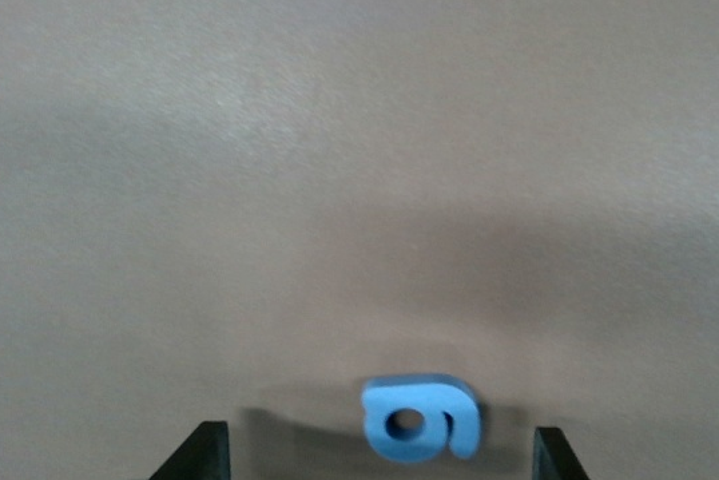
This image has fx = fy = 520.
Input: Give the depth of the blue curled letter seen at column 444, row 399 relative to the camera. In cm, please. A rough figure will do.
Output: Depth: 15 centimeters.
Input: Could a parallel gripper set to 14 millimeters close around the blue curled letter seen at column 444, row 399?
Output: No
